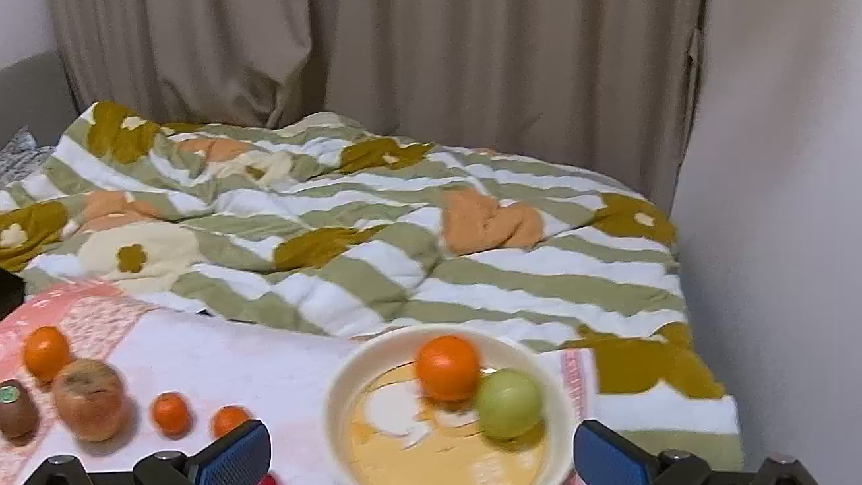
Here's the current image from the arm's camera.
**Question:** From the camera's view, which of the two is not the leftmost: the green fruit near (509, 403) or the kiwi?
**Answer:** the green fruit

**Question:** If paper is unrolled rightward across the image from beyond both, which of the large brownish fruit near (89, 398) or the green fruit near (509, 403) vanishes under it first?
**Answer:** the large brownish fruit

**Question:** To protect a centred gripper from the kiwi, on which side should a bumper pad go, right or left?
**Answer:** left

